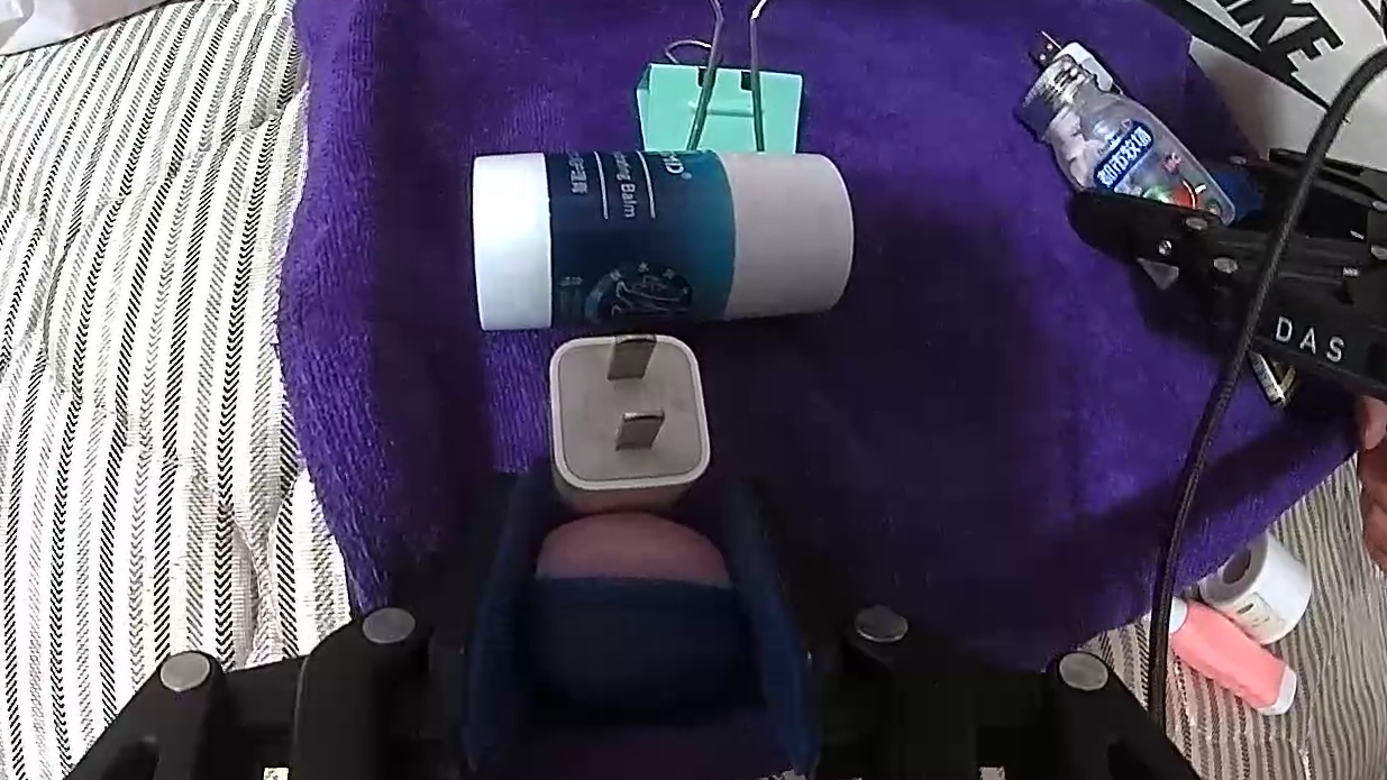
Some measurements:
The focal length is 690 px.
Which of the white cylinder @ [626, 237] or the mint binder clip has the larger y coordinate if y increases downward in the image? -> The white cylinder.
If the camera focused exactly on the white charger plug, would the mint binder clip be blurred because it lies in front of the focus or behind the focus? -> Behind the focus.
